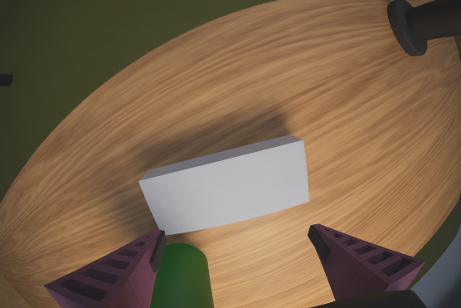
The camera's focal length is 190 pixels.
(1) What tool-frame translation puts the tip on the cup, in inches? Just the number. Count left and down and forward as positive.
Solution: 1.6, 3.3, 1.0
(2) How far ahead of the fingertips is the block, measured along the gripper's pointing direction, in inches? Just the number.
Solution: 2.7
